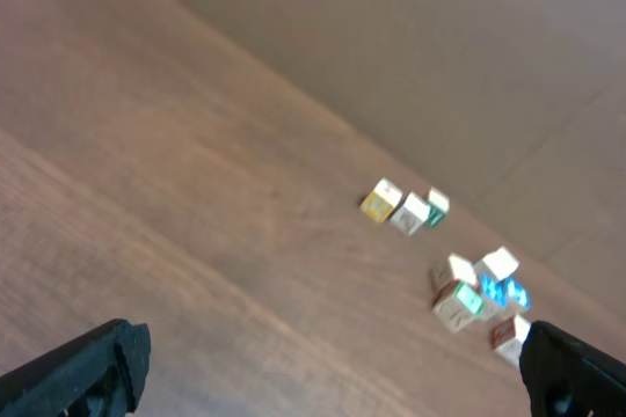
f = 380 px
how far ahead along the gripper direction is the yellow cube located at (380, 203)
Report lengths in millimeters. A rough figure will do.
301

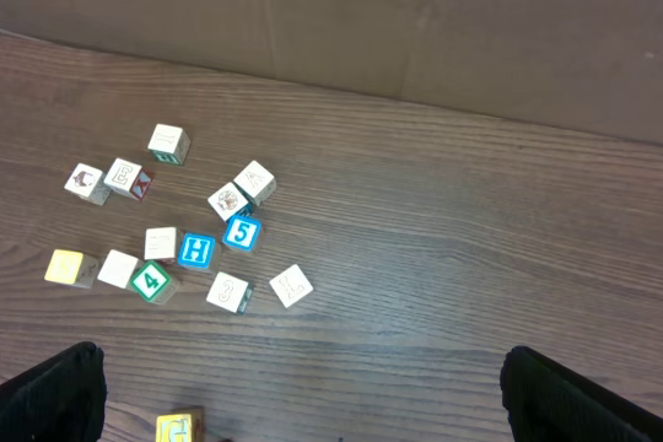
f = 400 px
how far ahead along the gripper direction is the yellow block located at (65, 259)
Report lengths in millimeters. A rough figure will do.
257

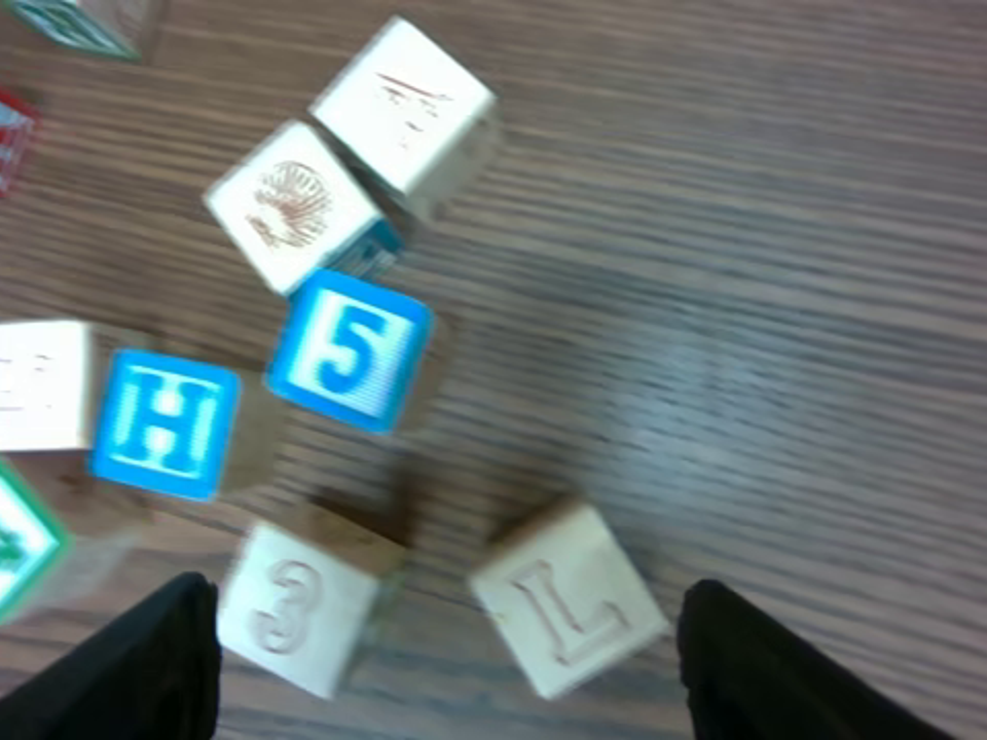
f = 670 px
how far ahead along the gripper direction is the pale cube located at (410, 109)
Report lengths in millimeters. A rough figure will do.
89

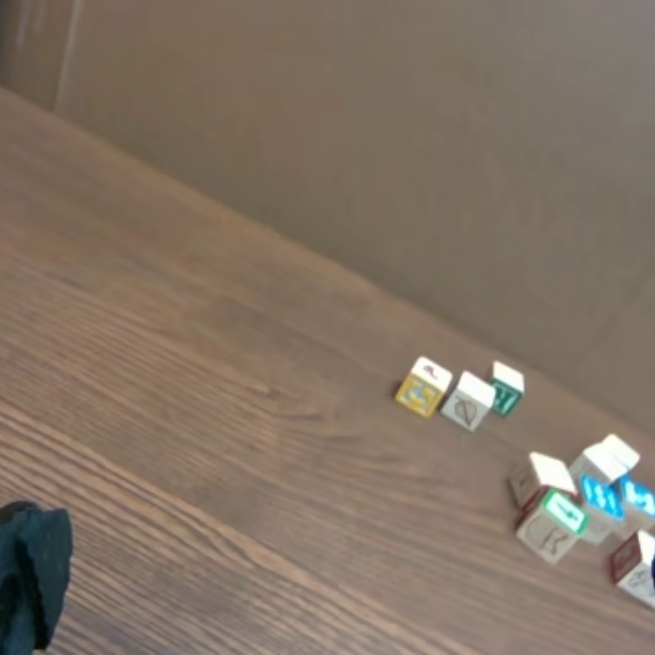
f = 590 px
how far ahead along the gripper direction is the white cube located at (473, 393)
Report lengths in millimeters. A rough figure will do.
324

